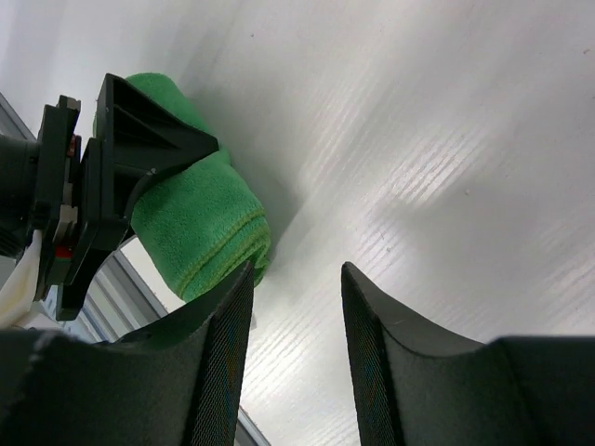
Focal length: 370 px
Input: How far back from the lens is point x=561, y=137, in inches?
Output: Around 6.6 in.
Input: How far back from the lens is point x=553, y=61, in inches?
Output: Around 6.5 in.
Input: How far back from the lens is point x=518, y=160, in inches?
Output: Around 7.0 in.
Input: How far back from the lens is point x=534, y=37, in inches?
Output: Around 6.6 in.
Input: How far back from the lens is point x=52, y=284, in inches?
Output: Around 7.3 in.
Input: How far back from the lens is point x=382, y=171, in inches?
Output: Around 8.3 in.
